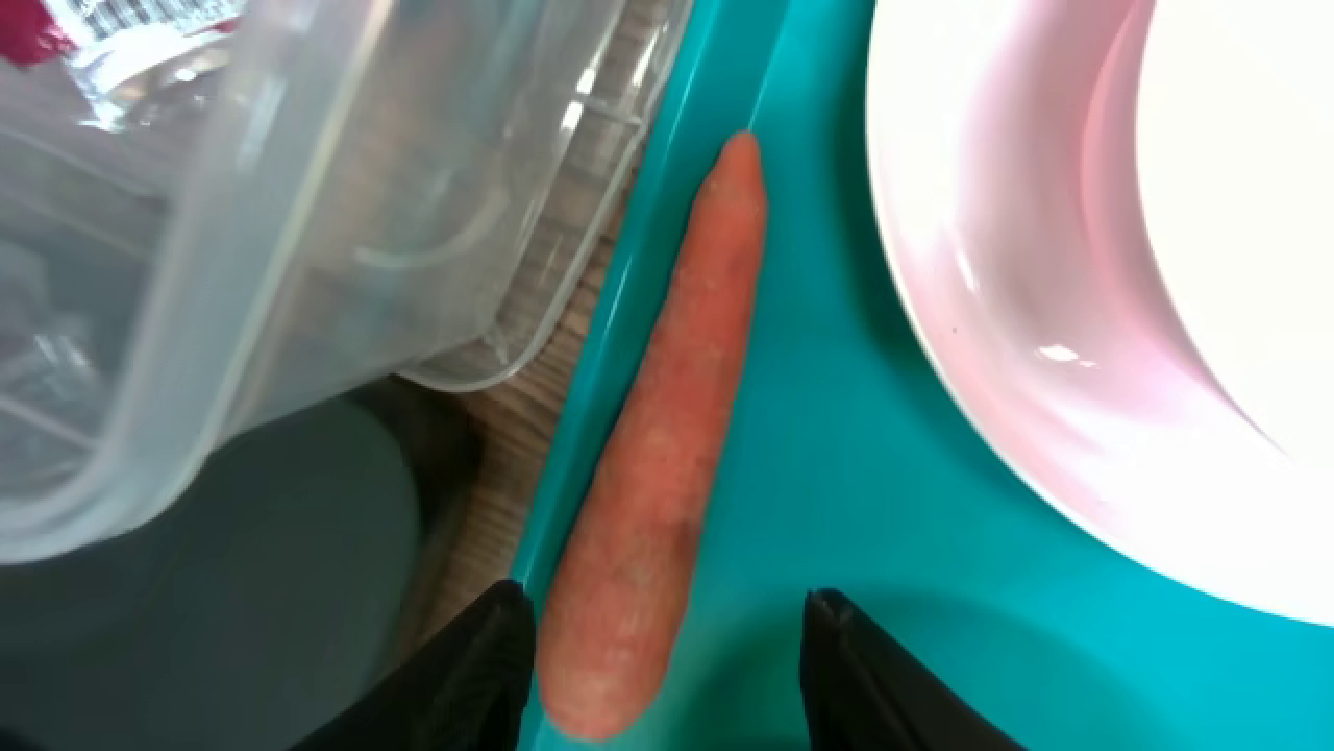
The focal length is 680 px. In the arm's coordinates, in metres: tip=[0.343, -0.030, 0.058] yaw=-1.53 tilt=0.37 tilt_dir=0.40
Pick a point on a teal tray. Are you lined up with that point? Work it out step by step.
Teal tray: pixel (872, 507)
Spot straight below the gripper: (691, 524)
Offset right in the image ~ 0.038 m
Offset up in the image ~ -0.002 m
Image right, in the arm's axes = (cos(yaw), sin(yaw)) = (cos(-1.53), sin(-1.53)) = (0.041, -0.999)
Image up, in the arm's axes = (-sin(yaw), cos(yaw)) = (0.999, 0.041)
Move = offset right * image right + offset up * image up = 0.038 * (0.041, -0.999) + (-0.002) * (0.999, 0.041) = (0.000, -0.038) m
New position = tip + move = (0.343, -0.030) + (0.000, -0.038) = (0.343, -0.068) m
Distance to move = sqrt(0.000**2 + (-0.038)**2) = 0.038 m
Lined up (within 0.02 m)? 0.038 >= 0.02, so no
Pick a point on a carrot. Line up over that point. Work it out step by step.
Carrot: pixel (618, 597)
Spot straight below the gripper: (691, 524)
Offset right in the image ~ -0.014 m
Offset up in the image ~ -0.014 m
Image right, in the arm's axes = (cos(yaw), sin(yaw)) = (cos(-1.53), sin(-1.53)) = (0.041, -0.999)
Image up, in the arm's axes = (-sin(yaw), cos(yaw)) = (0.999, 0.041)
Move = offset right * image right + offset up * image up = -0.014 * (0.041, -0.999) + (-0.014) * (0.999, 0.041) = (-0.015, 0.013) m
New position = tip + move = (0.343, -0.030) + (-0.015, 0.013) = (0.328, -0.017) m
Distance to move = sqrt((-0.015)**2 + 0.013**2) = 0.01985 m
Lined up before the move (within 0.02 m)? 0.01985 < 0.02, so yes
